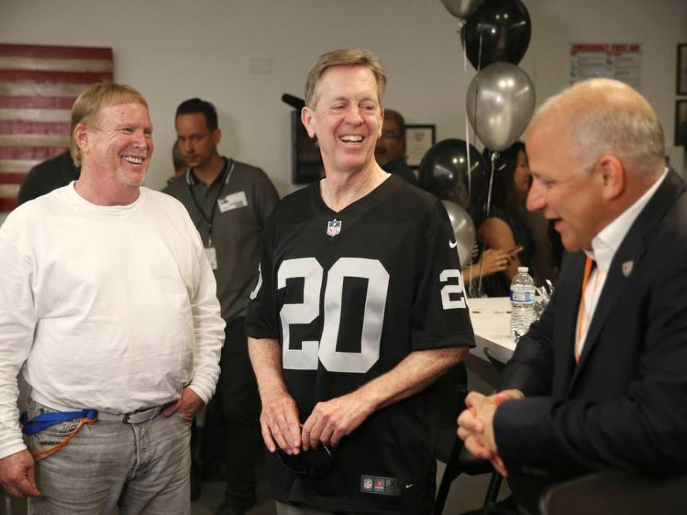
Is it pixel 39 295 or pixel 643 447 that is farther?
pixel 39 295

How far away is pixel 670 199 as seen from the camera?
1138mm

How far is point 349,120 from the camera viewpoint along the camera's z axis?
1.71m

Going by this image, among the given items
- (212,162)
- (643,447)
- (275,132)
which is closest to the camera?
(643,447)

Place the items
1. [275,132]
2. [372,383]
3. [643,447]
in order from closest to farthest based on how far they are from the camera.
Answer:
[643,447] → [372,383] → [275,132]

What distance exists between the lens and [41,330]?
73.1 inches

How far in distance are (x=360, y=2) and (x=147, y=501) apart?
403cm

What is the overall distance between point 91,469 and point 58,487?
0.09 meters

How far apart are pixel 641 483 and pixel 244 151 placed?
423cm

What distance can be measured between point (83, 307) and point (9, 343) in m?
0.20

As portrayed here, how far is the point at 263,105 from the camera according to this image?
5.05m

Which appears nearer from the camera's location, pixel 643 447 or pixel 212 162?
pixel 643 447

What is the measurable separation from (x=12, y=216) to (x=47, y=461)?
0.62m

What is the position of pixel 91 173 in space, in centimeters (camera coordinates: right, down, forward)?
(-66, -22, 193)

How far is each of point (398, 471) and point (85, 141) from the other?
1159 mm

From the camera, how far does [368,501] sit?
167 centimetres

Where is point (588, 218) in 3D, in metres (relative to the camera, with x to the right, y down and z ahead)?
(0.40, -0.06, 1.20)

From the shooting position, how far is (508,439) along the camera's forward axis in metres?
1.19

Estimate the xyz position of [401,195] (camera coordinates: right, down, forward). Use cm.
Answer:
(14, -15, 175)

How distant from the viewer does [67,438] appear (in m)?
1.83

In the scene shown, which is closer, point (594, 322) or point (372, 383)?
point (594, 322)

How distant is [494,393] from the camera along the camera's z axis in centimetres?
145

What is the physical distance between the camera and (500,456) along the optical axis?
1207mm
